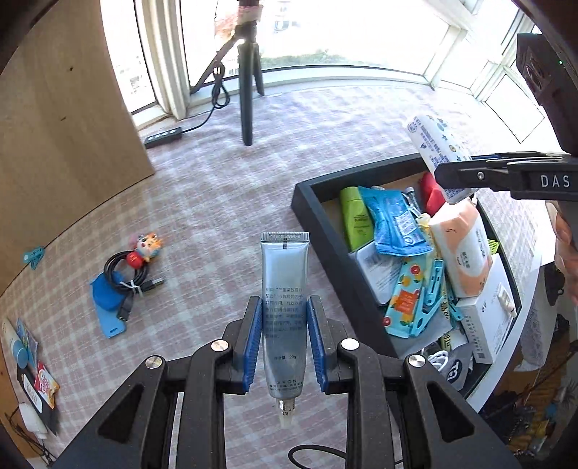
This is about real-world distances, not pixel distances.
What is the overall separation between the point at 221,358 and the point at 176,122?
364 mm

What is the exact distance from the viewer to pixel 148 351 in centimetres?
17.9

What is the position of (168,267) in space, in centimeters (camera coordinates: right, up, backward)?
(-12.7, -2.5, -21.5)

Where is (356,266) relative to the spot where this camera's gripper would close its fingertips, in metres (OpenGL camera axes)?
(0.064, 0.015, -0.063)

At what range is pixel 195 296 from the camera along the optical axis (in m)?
0.209

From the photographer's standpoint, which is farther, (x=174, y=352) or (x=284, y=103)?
(x=284, y=103)

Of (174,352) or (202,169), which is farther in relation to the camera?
(202,169)

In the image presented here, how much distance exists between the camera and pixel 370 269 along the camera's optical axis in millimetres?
201

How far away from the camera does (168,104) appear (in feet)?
0.880

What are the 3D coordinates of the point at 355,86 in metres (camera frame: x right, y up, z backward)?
(0.160, 0.363, -0.397)

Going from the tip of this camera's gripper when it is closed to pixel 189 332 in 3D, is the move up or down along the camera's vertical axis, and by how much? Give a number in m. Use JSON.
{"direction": "down", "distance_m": 0.054}

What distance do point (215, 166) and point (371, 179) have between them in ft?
0.668

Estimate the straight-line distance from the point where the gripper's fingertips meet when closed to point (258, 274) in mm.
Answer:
99

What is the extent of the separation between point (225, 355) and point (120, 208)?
10.51 inches

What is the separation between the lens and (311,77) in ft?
1.234

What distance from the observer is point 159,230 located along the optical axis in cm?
22.7

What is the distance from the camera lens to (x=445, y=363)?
0.167m

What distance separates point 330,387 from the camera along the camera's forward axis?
0.062 meters

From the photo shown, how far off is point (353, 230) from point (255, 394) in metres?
0.202

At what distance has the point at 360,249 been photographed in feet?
0.675

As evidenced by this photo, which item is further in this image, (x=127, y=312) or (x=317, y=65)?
(x=317, y=65)

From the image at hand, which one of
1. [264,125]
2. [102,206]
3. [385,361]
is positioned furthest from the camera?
[264,125]

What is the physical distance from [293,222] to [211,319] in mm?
138

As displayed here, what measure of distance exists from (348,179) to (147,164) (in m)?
0.249

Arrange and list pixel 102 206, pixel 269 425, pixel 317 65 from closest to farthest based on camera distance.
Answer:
1. pixel 269 425
2. pixel 102 206
3. pixel 317 65

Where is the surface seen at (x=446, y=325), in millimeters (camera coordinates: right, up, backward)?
(166, -85, -174)

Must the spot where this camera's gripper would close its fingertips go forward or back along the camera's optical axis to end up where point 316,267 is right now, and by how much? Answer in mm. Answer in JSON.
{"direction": "forward", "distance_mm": 102}
